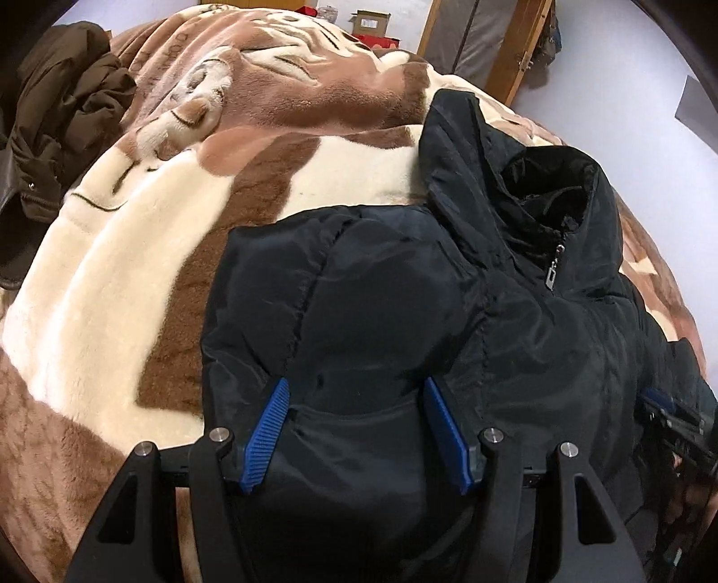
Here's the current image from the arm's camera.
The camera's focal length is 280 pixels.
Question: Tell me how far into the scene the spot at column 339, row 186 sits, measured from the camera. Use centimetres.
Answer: Looks like 24.7 cm.

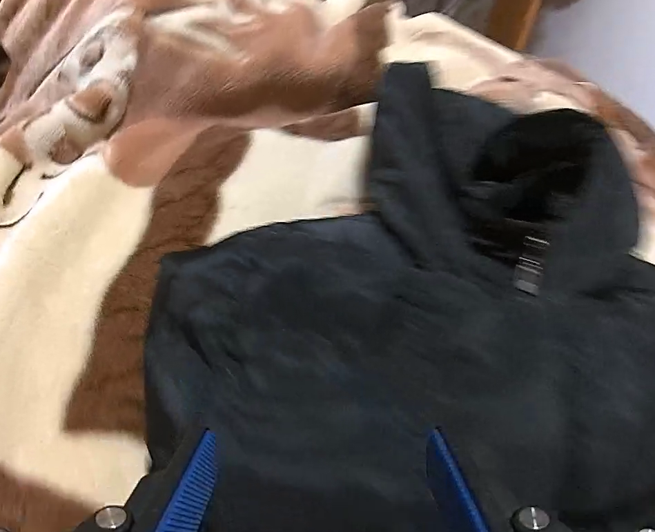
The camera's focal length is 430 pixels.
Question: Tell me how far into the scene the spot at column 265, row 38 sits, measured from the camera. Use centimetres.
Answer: Looks like 46.2 cm.

